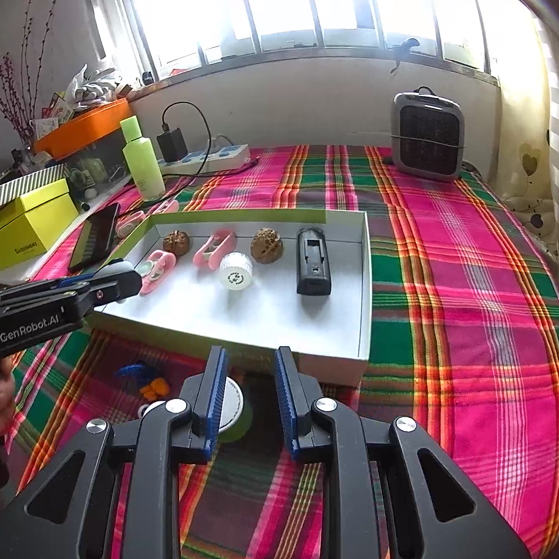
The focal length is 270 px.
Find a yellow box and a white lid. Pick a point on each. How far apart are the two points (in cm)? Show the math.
Yellow box: at (23, 229), depth ≈ 37.1 cm
White lid: at (236, 266), depth ≈ 20.7 cm
Offset across the image ≈ 43.9 cm
Depth offset = 37.1 − 20.7 = 16.4 cm
Straight-line distance = √(offset across the image² + depth offset²) = √(43.9² + 16.4²) = 46.9 cm
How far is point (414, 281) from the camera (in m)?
0.191
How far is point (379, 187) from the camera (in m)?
0.310
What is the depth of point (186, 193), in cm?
40.1
